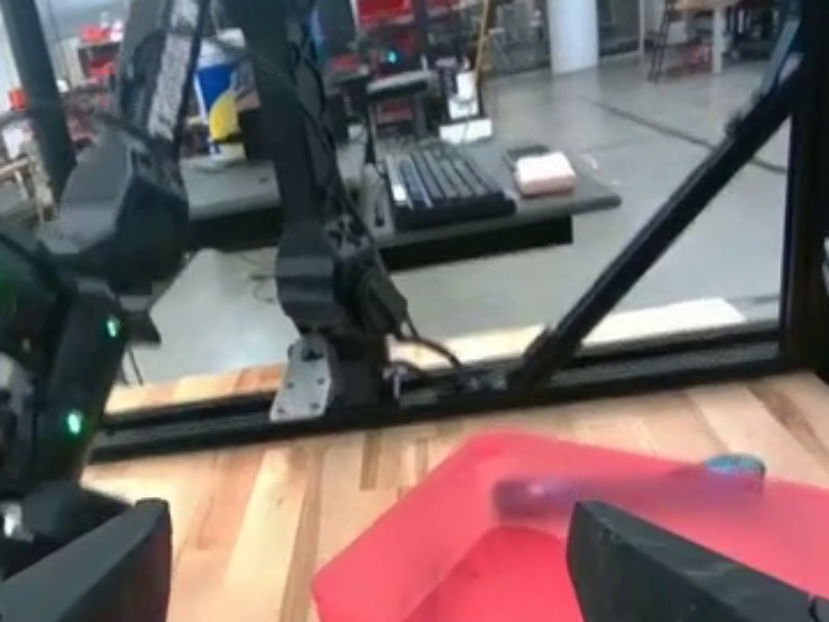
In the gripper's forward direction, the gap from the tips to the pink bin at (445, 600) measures 282 mm.
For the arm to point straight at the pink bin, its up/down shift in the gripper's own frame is 207 mm down.
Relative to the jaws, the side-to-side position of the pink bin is 72 mm right.
